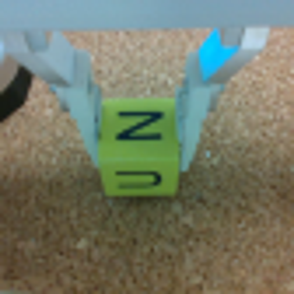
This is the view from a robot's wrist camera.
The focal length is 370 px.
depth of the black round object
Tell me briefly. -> About 0.218 m from the camera.
